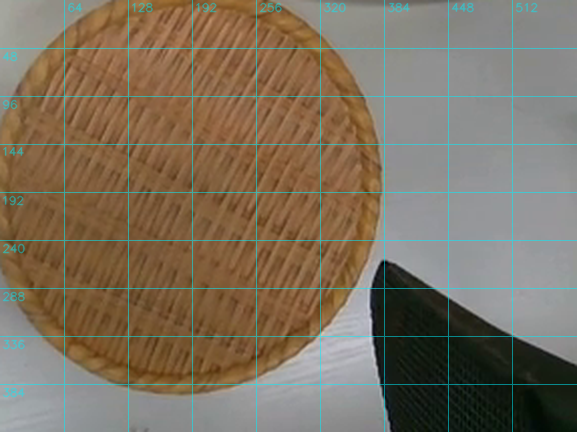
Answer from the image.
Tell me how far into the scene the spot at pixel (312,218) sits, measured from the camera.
0.370 meters

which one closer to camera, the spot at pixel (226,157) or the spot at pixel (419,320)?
the spot at pixel (419,320)

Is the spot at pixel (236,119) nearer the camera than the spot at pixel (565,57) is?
yes

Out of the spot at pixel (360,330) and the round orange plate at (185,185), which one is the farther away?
the spot at pixel (360,330)

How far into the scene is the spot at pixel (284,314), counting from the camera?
0.372 meters

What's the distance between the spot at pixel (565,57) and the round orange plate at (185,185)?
0.223 meters

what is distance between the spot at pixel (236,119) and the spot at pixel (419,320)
0.240 meters

